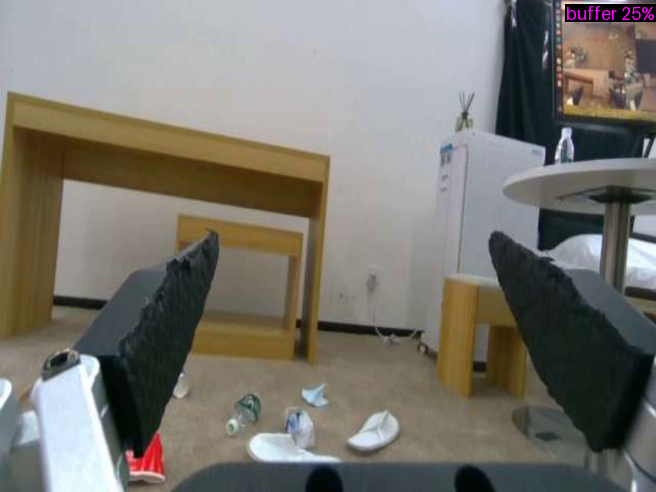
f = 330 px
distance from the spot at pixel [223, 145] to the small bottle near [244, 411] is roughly 0.9 metres
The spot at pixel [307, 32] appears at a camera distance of 2.3 metres.
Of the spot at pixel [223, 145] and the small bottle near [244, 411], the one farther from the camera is the spot at pixel [223, 145].
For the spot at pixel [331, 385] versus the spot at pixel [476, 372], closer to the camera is the spot at pixel [331, 385].
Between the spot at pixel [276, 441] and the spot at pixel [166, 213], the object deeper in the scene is the spot at pixel [166, 213].
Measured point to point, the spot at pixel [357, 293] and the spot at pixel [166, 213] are 1.4 metres apart.
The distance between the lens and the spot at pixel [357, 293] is 2.4 metres.
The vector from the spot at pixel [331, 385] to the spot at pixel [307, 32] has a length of 1.8 metres.
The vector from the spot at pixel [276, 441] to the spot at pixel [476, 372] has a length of 1.4 metres.
